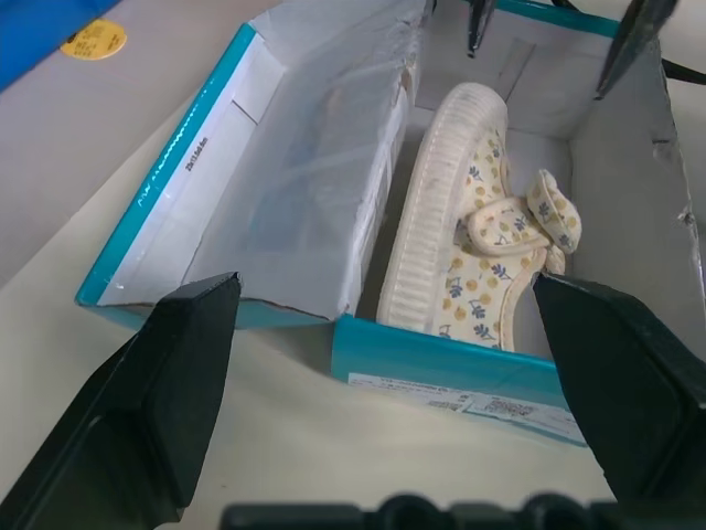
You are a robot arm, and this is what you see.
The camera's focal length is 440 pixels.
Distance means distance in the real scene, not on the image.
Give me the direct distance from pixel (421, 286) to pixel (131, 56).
27.9 cm

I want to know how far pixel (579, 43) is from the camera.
23.4 cm

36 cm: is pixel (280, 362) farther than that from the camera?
Nope

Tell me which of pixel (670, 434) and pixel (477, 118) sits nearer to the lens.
Pixel (670, 434)

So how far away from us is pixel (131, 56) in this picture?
31.1 cm

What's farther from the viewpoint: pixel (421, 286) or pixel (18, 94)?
Pixel (18, 94)

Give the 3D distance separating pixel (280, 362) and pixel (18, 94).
26.3 cm

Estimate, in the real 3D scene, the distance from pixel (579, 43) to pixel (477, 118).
8.1 cm

